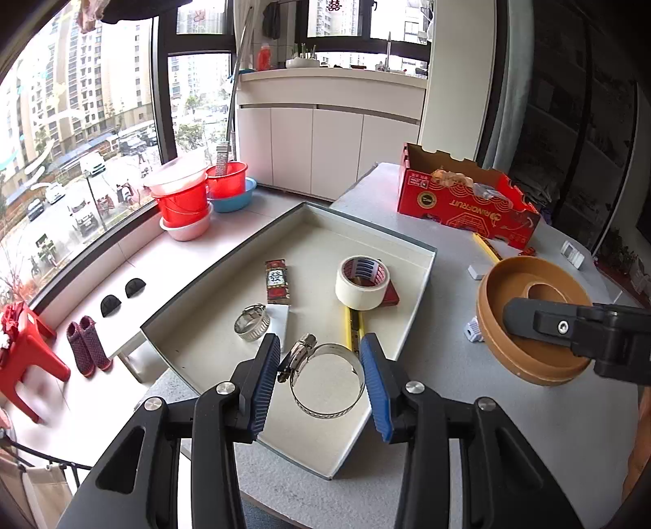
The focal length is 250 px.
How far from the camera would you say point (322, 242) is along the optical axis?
0.347 metres

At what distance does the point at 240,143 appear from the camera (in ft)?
4.844

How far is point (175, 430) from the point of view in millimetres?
62

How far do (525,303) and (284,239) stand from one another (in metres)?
0.304

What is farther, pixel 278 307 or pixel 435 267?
pixel 435 267

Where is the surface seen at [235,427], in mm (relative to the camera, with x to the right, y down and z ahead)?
(-26, 46, 64)

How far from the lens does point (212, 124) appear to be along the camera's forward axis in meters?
1.354

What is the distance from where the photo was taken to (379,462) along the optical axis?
154 millimetres

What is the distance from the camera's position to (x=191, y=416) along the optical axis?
0.219 ft

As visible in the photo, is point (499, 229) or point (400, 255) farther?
point (499, 229)

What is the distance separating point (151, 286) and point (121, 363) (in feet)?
1.136

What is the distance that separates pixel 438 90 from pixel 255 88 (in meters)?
1.049

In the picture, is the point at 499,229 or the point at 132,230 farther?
the point at 132,230

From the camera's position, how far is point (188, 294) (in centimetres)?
23.2

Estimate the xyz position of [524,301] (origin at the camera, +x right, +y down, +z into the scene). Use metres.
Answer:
(0.098, 0.011, 0.090)

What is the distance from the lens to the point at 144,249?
1.184 meters

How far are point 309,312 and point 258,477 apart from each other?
0.167 metres
